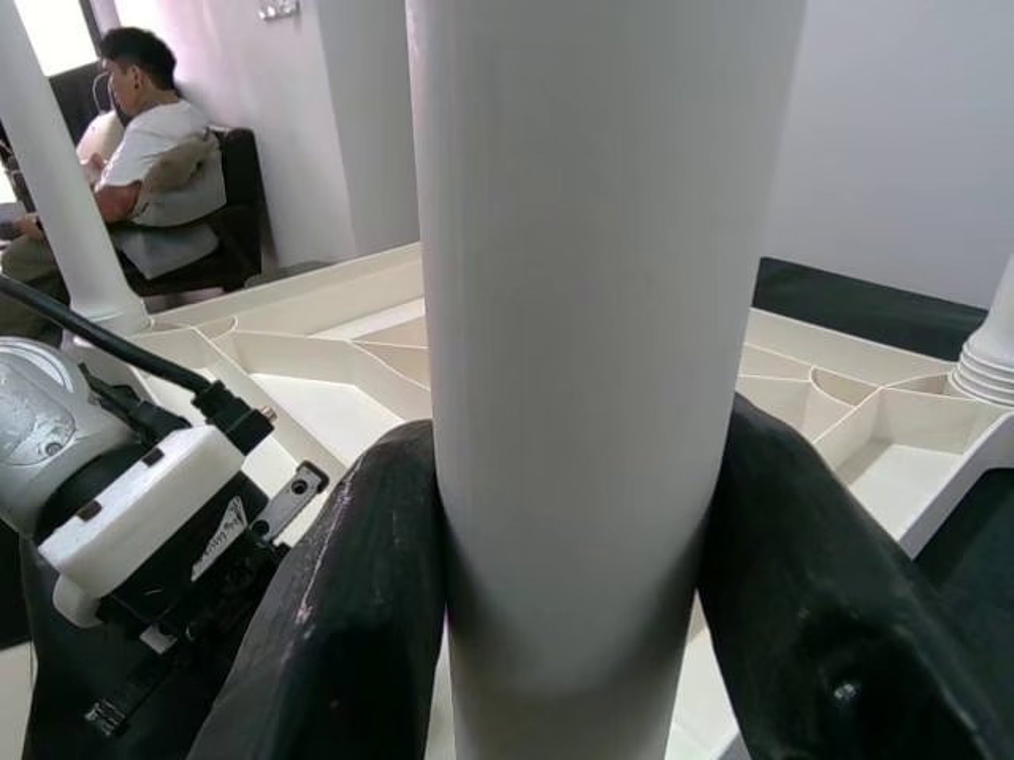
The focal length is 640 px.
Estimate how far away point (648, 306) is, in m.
0.058
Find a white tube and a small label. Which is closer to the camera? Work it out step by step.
White tube: pixel (103, 300), depth ≈ 50.0 cm
Small label: pixel (233, 521), depth ≈ 20.3 cm
Depths: 20.3 < 50.0
Answer: small label
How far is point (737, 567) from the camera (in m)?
0.067
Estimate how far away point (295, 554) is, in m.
0.065
